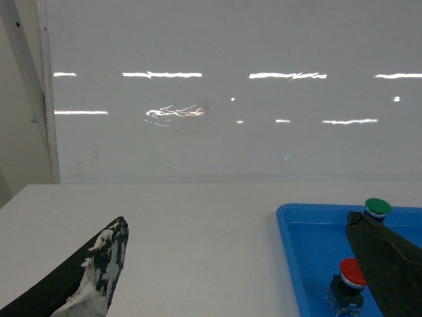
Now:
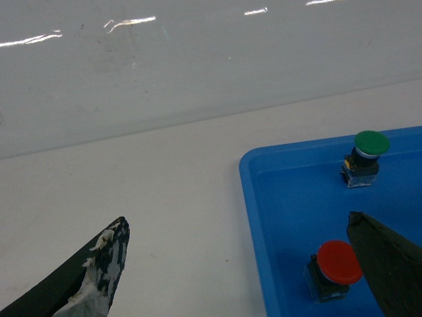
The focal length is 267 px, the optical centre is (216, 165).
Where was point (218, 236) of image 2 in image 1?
[257, 261]
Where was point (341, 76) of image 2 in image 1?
[355, 167]
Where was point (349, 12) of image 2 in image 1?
[360, 122]
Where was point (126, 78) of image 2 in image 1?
[194, 142]
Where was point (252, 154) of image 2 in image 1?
[286, 207]
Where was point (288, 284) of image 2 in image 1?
[314, 301]
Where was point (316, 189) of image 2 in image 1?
[335, 240]
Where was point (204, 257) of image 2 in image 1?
[245, 274]
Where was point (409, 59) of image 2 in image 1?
[407, 162]
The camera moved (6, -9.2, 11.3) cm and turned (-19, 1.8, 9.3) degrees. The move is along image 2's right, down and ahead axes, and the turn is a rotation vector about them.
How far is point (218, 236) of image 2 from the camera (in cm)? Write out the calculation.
Same point in image 1: (257, 261)
Lens distortion: small
Without the rotation = (257, 261) rotated by (19, -1.8, -9.3) degrees = (254, 162)
Shift in y = 162 − 236 = -74 px
Pixels from centre = 162 − 165 = -3 px
Depth = (focal length × move down − pixels from centre × move ahead) / shift = (267 × (-9.2) − (-3) × 11.3) / (-74) = (-2456.4 − (-33.9)) / (-74) = -2422.5 / (-74) = 32.7 cm
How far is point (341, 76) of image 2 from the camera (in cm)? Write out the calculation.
Same point in image 1: (355, 167)
Lens distortion: small
Without the rotation = (355, 167) rotated by (19, -1.8, -9.3) degrees = (345, 53)
Shift in y = 53 − 76 = -23 px
Pixels from centre = 53 − 165 = -112 px
Depth = (focal length × move down − pixels from centre × move ahead) / shift = (267 × (-9.2) − (-112) × 11.3) / (-23) = (-2456.4 − (-1265.6)) / (-23) = -1190.8 / (-23) = 51.8 cm
